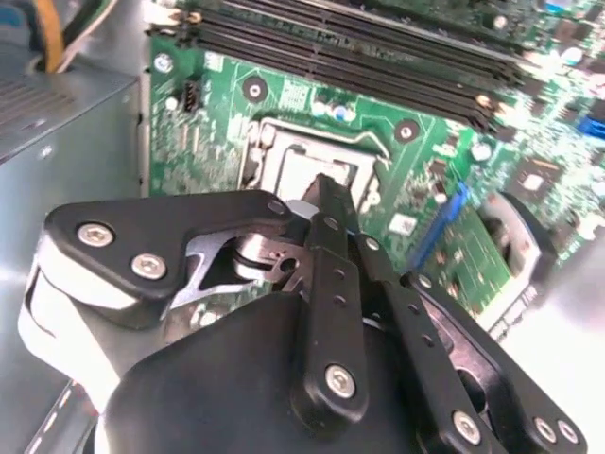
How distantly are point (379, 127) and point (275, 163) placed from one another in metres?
0.054

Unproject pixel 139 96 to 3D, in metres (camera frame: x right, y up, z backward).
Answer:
(-0.083, 0.065, -0.191)

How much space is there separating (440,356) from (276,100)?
137 millimetres

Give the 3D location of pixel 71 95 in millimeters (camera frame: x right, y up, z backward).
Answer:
(-95, 53, -153)

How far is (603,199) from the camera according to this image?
19.2 centimetres

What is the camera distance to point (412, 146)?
0.609 ft

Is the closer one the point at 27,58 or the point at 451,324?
the point at 451,324

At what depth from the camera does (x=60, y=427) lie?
0.608 ft

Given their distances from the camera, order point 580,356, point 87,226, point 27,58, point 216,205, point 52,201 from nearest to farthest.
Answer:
point 87,226 < point 216,205 < point 52,201 < point 27,58 < point 580,356

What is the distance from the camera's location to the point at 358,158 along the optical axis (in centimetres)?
18.7

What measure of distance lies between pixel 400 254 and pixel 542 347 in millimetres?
132

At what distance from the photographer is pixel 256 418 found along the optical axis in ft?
0.199

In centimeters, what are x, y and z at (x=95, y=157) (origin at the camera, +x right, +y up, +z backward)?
(-9.1, 2.9, -16.4)

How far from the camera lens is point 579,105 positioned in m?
0.168

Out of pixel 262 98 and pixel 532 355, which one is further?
pixel 532 355

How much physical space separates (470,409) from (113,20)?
0.667ft

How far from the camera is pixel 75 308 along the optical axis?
6.8cm

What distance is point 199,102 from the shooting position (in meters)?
0.180

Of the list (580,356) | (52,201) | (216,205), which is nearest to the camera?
(216,205)

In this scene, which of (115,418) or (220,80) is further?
(220,80)

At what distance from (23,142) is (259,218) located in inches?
3.24

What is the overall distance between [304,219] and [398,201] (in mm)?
95

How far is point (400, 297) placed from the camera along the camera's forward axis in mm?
99
